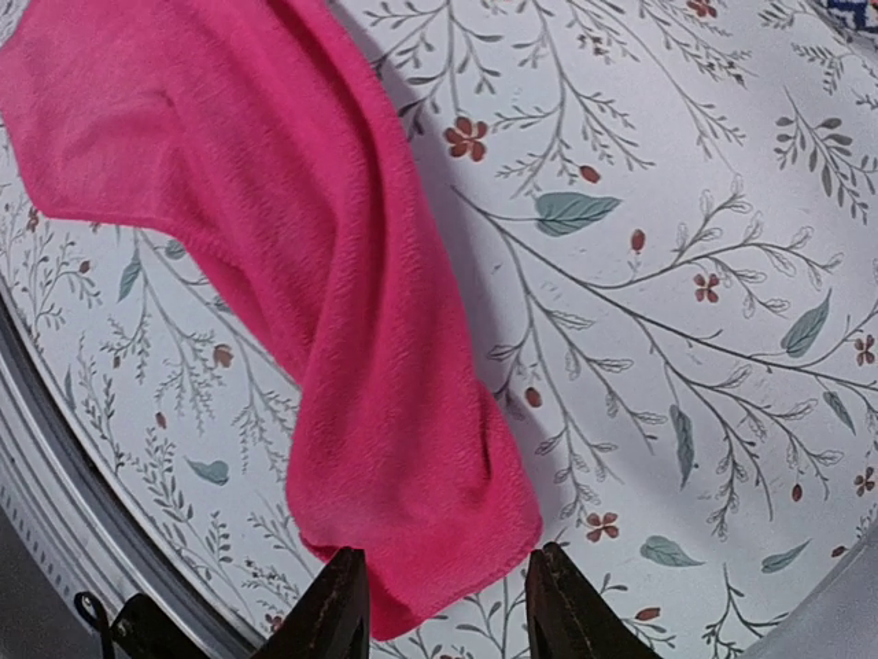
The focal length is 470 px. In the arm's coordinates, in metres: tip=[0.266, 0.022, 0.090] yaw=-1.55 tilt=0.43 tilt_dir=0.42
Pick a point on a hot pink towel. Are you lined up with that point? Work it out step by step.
Hot pink towel: at (229, 126)
Where the gripper would land: (480, 463)
Error right in the picture ≈ -0.102 m
Error up in the picture ≈ 0.136 m
Picture right, in the arm's axes = (cos(yaw), sin(yaw)) = (cos(-1.55), sin(-1.55)) = (0.021, -1.000)
Picture up, in the arm's axes = (-sin(yaw), cos(yaw)) = (1.000, 0.021)
Move = error right × picture right + error up × picture up = -0.102 × (0.021, -1.000) + 0.136 × (1.000, 0.021) = (0.134, 0.105) m
New position = tip + move = (0.266, 0.022) + (0.134, 0.105) = (0.400, 0.127) m
Distance to move = √(0.134² + 0.105²) = 0.170 m
Lined up (within 0.02 m)? 0.170 ≥ 0.02, so no
